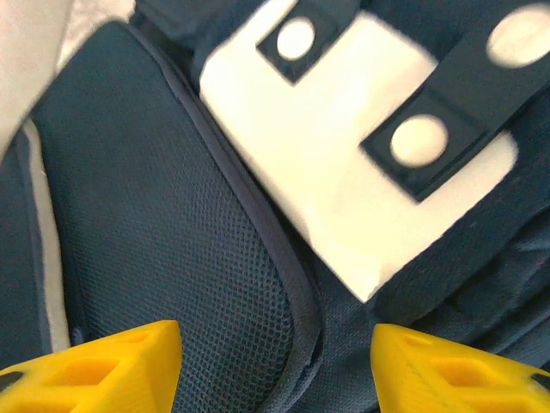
### depth of the point at column 186, row 33
[millimeters]
About 154 millimeters

### Estimate, in the real 3D scene, the distance from the point at column 160, row 377 to the point at column 35, row 221. [millimeters]
About 146 millimeters

### When you look at this picture and think about how far things are from the camera, which would you say is nearer, the point at column 160, row 377 or the point at column 278, row 168?
The point at column 160, row 377

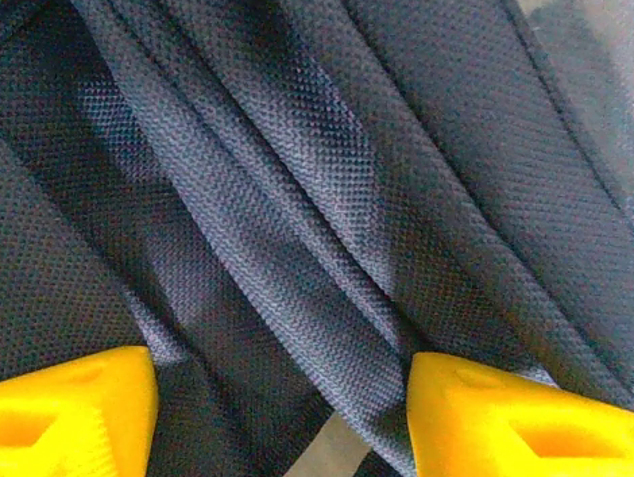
### depth of the point at column 561, row 423
[millimeters]
About 74 millimeters

### Estimate, in the real 3D scene, the distance from the point at column 364, row 374 to the point at column 329, row 276. [millimeters]
About 19 millimeters

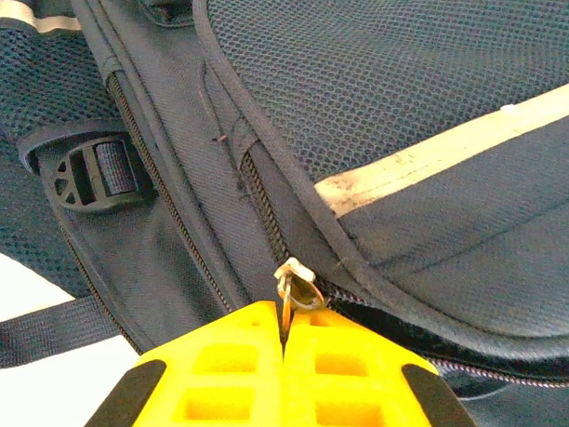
### depth of the point at column 281, row 234
[millimeters]
About 84 millimeters

### Estimate, in the real 3D scene, the distance from the point at column 228, row 262 to the point at column 380, row 146. [millimeters]
About 49 millimeters

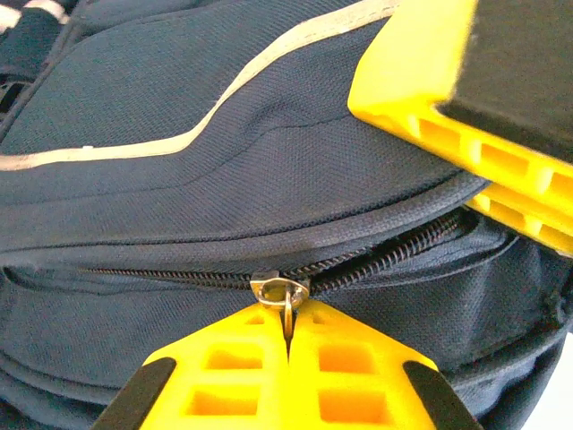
### depth of the point at column 323, row 261
[millimeters]
About 83 millimeters

### Estimate, in the real 3D scene, the distance from the point at column 282, row 114 to the point at column 171, row 307. [millimeters]
About 77 millimeters

